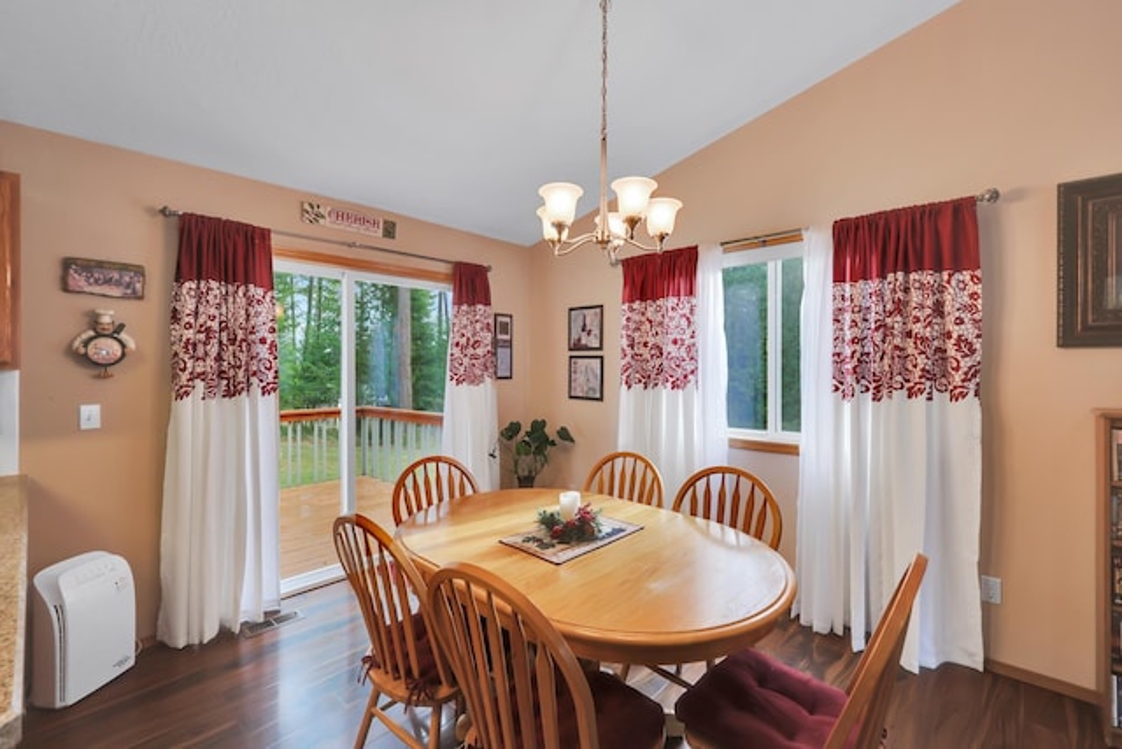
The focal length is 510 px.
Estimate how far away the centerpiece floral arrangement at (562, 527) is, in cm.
184.5
